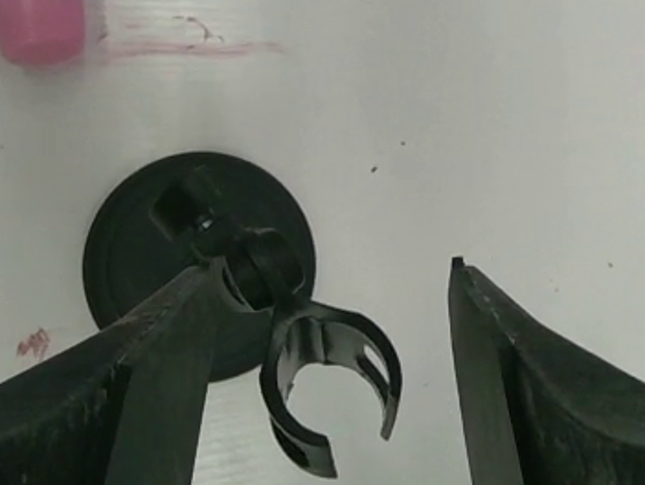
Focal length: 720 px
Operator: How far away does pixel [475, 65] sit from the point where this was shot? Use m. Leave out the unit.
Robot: 0.419
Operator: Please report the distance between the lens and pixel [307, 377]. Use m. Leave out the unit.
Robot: 0.391
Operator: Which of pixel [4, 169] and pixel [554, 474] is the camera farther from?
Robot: pixel [4, 169]
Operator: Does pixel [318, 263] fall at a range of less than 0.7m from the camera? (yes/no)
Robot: yes
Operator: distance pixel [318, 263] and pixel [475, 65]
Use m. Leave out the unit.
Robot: 0.151
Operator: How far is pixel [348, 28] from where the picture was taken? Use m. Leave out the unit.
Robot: 0.399
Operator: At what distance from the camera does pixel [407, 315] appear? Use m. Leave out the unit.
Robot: 0.407
